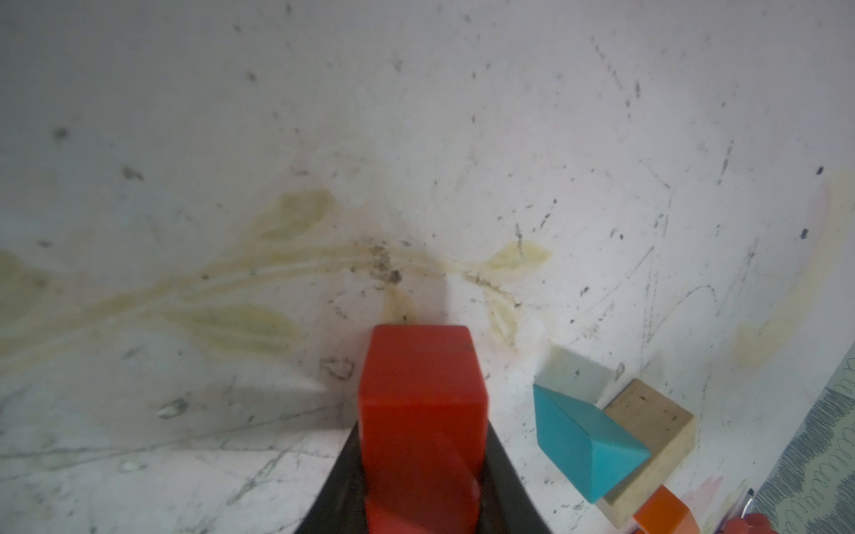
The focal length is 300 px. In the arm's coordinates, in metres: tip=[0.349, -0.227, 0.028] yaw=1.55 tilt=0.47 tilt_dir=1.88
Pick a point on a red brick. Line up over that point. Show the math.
Red brick: pixel (424, 406)
Where the gripper would land: (422, 431)
Gap right in the image ≈ -0.009 m
Gap up in the image ≈ 0.028 m
Image right, in the arm's axes = (cos(yaw), sin(yaw)) = (cos(1.55), sin(1.55)) = (0.021, 1.000)
Image up, in the arm's axes = (-sin(yaw), cos(yaw)) = (-1.000, 0.021)
Move = gap right · image right + gap up · image up = -0.009 · (0.021, 1.000) + 0.028 · (-1.000, 0.021) = (-0.028, -0.008) m
New position = tip + move = (0.349, -0.227) + (-0.028, -0.008) = (0.321, -0.235) m
Distance to move = √((-0.028)² + (-0.008)²) = 0.029 m
Lined up before moving (within 0.02 m)? 0.029 ≥ 0.02, so no
